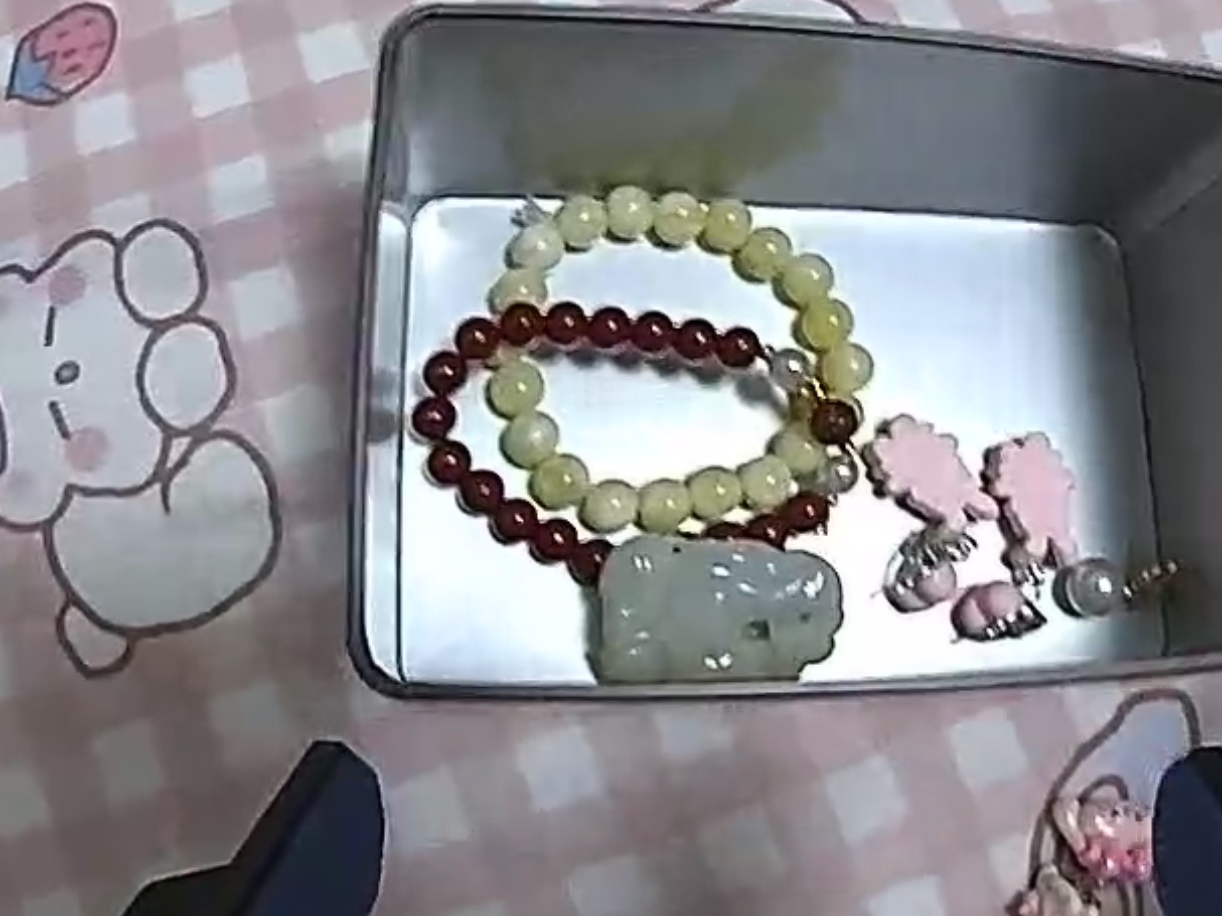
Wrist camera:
If the robot picked up the pale green carved pendant, would it need to carry it left or right to reach the small pink charm?
right
In the image, should the pale green carved pendant move up or down to reach the small pink charm?
down
Does the pale green carved pendant stay within the width that fits between gripper fingers opened to 4 centimetres?
yes
